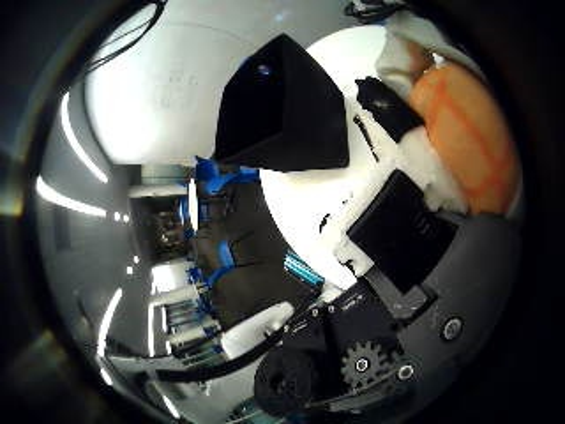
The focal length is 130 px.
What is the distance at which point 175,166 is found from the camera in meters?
3.791

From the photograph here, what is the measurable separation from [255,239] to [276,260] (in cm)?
54.3

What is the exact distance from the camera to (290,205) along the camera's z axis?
533 mm

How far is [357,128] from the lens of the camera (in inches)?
12.61

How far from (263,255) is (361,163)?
1.936 m

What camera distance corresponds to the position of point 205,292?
4.666 meters

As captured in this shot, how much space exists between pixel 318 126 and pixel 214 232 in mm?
3919

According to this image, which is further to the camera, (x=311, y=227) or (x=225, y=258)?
(x=225, y=258)

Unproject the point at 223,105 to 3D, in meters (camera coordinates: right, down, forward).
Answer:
(-0.179, -0.332, 0.334)

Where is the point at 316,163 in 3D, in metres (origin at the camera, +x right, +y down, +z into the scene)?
(0.099, -0.120, 0.334)

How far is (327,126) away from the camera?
24.4 cm

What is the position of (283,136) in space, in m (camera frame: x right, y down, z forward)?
(0.005, -0.099, 0.169)

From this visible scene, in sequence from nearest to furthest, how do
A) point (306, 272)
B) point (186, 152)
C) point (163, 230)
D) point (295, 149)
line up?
point (295, 149) → point (306, 272) → point (186, 152) → point (163, 230)

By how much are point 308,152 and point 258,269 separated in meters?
2.239

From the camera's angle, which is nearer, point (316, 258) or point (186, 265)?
point (316, 258)

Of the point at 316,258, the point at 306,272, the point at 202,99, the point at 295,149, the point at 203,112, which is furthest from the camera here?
the point at 203,112

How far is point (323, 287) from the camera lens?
0.488 meters

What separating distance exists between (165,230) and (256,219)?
5.466 metres

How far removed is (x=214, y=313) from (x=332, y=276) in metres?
6.361

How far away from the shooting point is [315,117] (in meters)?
0.207

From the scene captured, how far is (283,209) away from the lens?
1.839 ft

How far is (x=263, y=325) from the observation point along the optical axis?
25.0 cm

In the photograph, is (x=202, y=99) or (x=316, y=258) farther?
(x=202, y=99)
